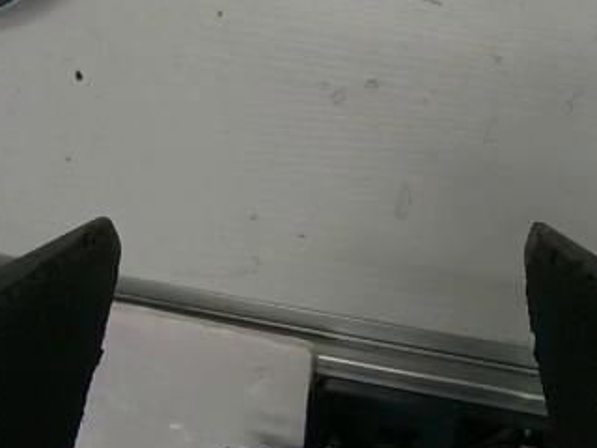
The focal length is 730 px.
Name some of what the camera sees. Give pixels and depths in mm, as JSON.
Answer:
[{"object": "metal rail", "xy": [368, 333], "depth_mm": 332}]

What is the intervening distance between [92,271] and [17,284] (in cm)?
2.8

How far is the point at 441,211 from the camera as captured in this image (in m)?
0.30

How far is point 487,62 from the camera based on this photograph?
27.3 centimetres

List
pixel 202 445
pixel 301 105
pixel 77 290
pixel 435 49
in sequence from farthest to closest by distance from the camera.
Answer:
pixel 202 445 → pixel 301 105 → pixel 435 49 → pixel 77 290

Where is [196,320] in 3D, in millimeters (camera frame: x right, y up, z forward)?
(-47, -44, 350)

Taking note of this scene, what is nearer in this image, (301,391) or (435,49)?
(435,49)

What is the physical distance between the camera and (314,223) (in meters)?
0.32

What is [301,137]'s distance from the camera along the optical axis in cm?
30.6

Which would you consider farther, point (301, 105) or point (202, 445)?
point (202, 445)

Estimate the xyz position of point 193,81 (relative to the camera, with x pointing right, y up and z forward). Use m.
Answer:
(-0.045, 0.061, 0.311)

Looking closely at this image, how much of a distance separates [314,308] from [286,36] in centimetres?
12.2

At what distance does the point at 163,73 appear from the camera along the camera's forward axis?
1.027 ft

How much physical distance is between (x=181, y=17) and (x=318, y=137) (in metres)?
0.07

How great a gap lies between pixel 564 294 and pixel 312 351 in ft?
0.75

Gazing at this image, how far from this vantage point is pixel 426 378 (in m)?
0.33

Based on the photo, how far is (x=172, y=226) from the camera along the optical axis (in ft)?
1.11

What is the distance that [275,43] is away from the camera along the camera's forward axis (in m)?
0.29
